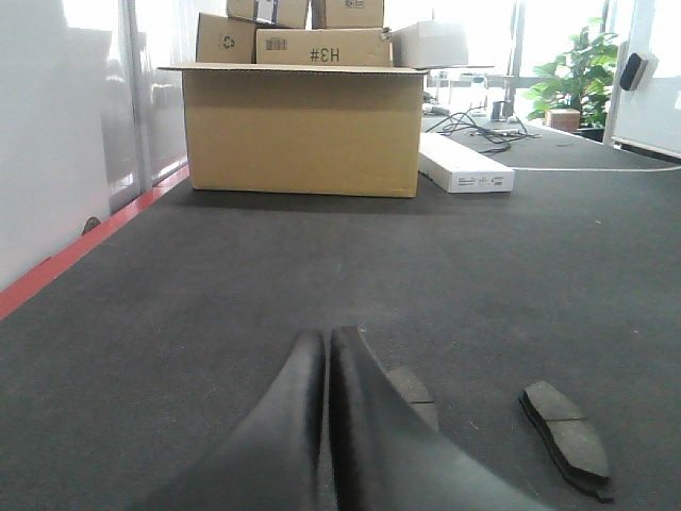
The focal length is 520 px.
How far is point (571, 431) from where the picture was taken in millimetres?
373

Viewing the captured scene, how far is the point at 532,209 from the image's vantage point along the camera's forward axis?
3.211 feet

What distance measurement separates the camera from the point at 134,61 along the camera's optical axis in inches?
42.02

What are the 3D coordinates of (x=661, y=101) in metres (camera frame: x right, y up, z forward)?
(0.969, 0.377, 1.525)

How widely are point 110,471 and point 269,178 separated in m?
0.738

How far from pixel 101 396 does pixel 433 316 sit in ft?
1.066

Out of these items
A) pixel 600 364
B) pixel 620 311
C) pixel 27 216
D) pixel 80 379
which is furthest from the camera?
pixel 27 216

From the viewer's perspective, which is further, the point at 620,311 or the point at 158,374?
the point at 620,311

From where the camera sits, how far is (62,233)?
2.550 feet

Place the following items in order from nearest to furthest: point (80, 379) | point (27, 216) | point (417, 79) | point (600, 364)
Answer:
point (80, 379), point (600, 364), point (27, 216), point (417, 79)

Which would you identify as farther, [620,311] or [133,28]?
[133,28]

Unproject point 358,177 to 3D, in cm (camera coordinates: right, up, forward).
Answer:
(6.3, 10.7, 102.4)

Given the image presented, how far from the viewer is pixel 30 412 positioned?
1.321ft

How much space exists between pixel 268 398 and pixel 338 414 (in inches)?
0.50

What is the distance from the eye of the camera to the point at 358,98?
3.193 ft

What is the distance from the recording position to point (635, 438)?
15.15 inches

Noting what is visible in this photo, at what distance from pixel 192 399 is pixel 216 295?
0.193 m

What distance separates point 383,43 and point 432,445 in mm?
970

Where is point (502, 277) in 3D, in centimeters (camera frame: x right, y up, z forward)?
(22.2, -5.7, 66.1)

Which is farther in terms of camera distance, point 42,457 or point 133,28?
point 133,28

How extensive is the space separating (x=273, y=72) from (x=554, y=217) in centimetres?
55.1

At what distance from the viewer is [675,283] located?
2.149ft

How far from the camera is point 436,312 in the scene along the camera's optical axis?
566 mm
